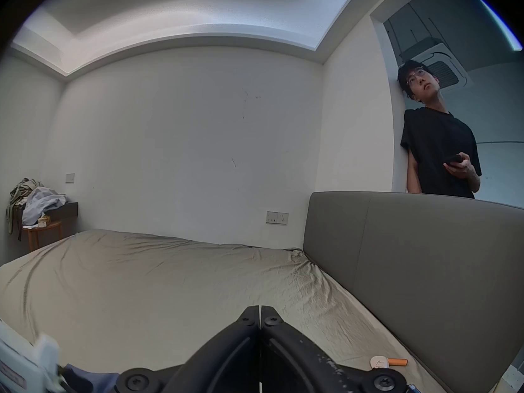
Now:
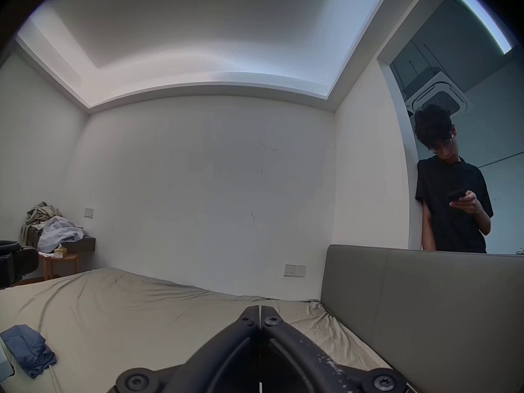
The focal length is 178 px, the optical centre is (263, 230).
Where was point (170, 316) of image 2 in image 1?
[150, 265]
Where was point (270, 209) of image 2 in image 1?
[251, 155]
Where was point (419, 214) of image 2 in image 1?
[404, 161]
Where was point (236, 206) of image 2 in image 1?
[217, 153]
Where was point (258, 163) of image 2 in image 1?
[239, 110]
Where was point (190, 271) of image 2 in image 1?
[171, 222]
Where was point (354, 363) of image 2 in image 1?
[335, 308]
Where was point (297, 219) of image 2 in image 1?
[280, 165]
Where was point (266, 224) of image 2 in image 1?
[247, 170]
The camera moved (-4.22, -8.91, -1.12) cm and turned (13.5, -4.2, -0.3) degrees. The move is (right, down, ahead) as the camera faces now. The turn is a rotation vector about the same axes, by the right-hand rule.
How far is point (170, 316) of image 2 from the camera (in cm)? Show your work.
Same point in image 1: (150, 265)
Lens distortion: too large to triangulate
Depth ≈ 79.7 cm
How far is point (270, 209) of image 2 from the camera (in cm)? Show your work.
Same point in image 1: (251, 155)
Lens distortion: small
Corrected for the turn = (251, 155) rotated by (-13.5, 4.2, 0.3) degrees = (265, 201)
Disparity in y = 201 - 209 = -8 px, too small to triangulate
Depth ≈ 141.3 cm
